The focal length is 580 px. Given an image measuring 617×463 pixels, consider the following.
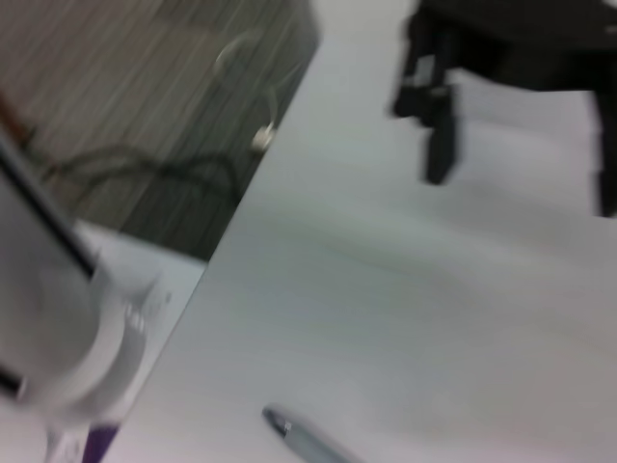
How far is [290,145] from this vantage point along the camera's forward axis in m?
0.36

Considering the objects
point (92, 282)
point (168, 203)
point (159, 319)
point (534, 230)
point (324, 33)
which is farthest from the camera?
point (168, 203)

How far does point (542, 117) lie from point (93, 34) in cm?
150.4

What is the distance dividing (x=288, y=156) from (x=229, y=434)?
0.545ft

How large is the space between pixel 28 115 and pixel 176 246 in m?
0.56

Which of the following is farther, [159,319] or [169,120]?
[169,120]

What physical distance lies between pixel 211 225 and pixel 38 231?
2.227 ft

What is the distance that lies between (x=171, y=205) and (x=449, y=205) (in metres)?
1.02

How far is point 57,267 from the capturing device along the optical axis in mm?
620

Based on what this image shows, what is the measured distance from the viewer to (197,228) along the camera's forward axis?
4.091 ft

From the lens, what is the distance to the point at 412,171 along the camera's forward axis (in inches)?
13.84

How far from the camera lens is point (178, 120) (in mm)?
1406

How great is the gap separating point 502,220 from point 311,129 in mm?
129

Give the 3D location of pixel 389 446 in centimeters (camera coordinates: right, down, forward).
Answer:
(3.5, 9.8, 27.1)

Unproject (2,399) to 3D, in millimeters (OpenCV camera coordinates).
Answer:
(-347, 185, 653)

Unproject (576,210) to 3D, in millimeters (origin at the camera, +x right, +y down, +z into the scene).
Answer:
(149, -13, 334)

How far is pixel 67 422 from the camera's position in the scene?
76.7cm

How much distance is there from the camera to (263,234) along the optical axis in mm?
330

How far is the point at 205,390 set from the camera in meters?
0.29

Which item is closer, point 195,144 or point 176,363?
point 176,363

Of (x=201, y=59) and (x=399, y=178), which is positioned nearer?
(x=399, y=178)

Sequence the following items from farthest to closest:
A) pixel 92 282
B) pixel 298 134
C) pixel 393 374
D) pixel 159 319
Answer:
pixel 159 319
pixel 92 282
pixel 298 134
pixel 393 374

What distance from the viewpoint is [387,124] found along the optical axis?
371 mm
